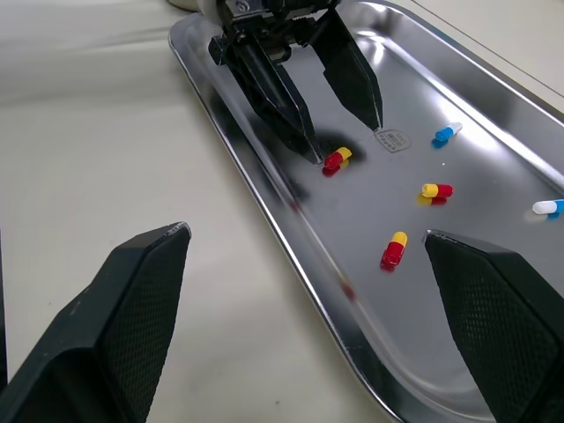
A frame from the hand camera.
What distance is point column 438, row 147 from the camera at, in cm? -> 22.9 cm from the camera.
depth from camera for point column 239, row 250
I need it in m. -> Somewhere near 0.167 m.
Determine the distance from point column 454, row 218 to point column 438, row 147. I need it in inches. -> Estimated: 2.4 in.
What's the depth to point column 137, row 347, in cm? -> About 6.6 cm.
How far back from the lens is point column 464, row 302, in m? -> 0.082 m, roughly.
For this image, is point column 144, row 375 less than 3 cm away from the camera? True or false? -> False
